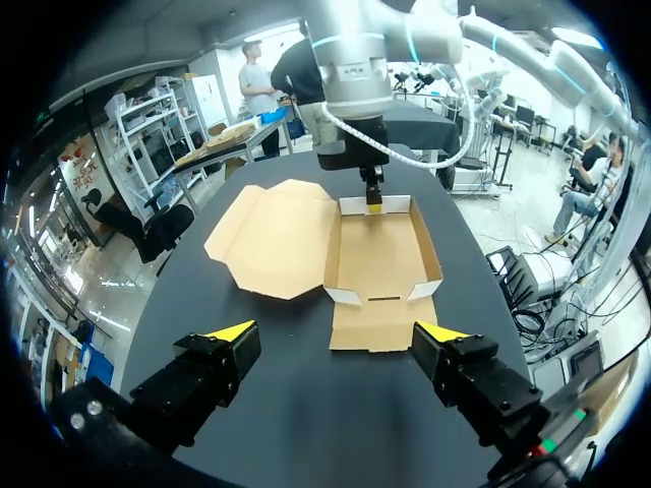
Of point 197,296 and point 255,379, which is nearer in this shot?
point 255,379

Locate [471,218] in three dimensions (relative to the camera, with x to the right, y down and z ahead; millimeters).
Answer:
(1103, -269, 1471)

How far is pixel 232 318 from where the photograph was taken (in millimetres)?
303

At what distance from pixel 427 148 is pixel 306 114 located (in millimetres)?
963

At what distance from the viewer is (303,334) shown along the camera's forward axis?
27.3 centimetres

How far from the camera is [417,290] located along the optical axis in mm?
272

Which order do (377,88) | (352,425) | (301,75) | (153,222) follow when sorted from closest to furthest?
(352,425), (377,88), (153,222), (301,75)

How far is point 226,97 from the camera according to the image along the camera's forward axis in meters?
2.861

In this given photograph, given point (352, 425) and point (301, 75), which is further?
point (301, 75)

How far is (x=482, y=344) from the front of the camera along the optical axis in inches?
2.56

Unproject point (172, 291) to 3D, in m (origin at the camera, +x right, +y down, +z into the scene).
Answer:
(-0.353, 0.087, 0.361)

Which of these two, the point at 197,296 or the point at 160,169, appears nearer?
the point at 197,296

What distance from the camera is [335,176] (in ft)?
1.879

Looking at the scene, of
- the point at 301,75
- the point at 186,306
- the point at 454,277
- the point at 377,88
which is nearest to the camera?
the point at 377,88

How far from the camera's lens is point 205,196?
2.433m

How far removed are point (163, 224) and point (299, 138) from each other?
306.5cm

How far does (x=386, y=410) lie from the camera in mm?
188

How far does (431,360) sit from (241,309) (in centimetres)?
30.5

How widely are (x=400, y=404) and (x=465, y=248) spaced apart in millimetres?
277

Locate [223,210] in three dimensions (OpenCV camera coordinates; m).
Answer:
(-0.322, -0.116, 0.550)

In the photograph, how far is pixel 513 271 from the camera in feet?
3.095

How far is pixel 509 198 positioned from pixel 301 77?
86.25 inches

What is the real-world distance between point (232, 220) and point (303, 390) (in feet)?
0.882
